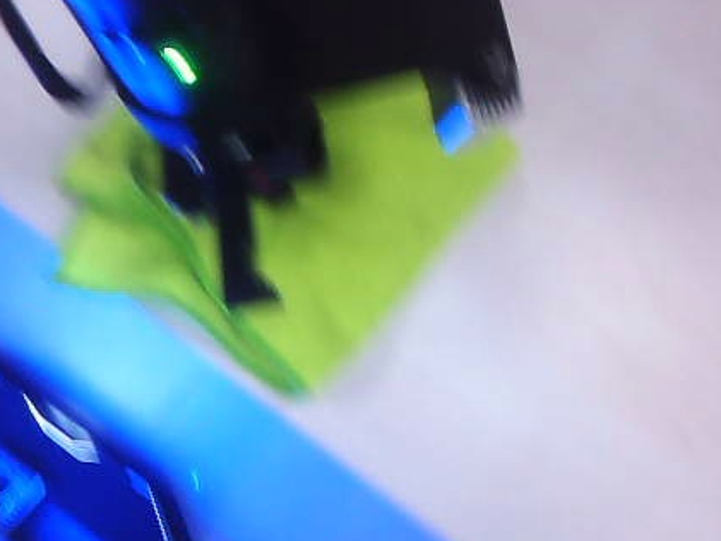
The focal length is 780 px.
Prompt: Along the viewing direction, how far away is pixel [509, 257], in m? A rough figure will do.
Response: 0.38

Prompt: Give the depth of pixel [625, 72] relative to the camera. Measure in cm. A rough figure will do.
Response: 40

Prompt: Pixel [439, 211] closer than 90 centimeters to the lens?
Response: yes

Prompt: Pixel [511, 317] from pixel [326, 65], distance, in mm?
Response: 177

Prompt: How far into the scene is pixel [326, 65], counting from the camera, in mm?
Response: 238

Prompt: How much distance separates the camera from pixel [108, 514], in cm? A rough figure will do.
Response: 33

